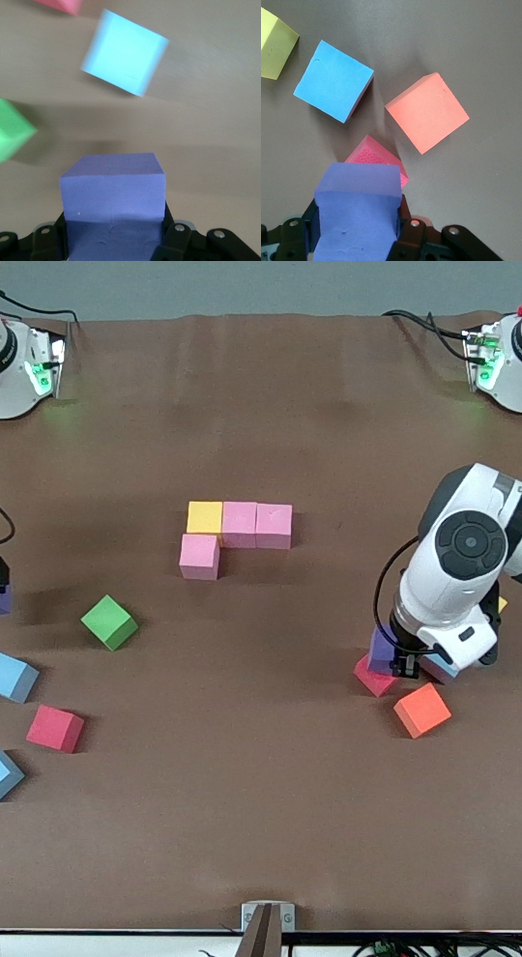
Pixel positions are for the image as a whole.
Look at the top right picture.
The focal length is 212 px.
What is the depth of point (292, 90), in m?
0.27
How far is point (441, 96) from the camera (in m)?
0.21
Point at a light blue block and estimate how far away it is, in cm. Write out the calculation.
Location: (334, 81)
Edges: (307, 67), (361, 98)
Size in the image = √((361 − 307)² + (98 − 67)²) = 62 px
Real size ≈ 6.1 cm
Distance = focal length × real size / size in the image = 212 × 6.1 / 62 = 20.9 cm
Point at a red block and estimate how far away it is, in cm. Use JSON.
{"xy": [379, 157], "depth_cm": 21.9}
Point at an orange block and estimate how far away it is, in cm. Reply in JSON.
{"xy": [426, 112], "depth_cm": 21.3}
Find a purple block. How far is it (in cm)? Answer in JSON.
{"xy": [358, 210], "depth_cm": 13.4}
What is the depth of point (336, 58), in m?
0.20
